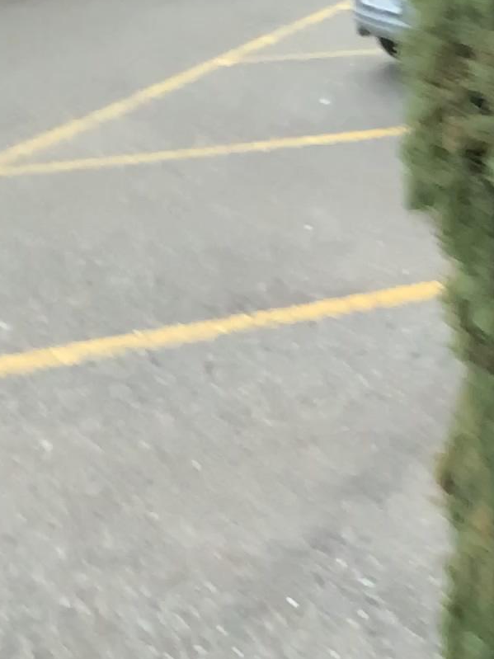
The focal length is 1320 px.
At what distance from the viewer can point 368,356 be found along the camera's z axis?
13.2 feet

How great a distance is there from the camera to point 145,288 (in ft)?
15.0

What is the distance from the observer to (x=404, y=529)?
3.04m

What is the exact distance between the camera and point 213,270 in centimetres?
474

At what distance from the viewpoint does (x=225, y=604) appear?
2758 millimetres

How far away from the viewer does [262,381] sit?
385 cm

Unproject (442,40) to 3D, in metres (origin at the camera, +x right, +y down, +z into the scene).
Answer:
(0.18, -0.27, 1.20)

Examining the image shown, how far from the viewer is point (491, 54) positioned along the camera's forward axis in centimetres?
110

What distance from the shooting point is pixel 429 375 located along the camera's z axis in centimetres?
392

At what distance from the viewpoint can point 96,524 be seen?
309 cm
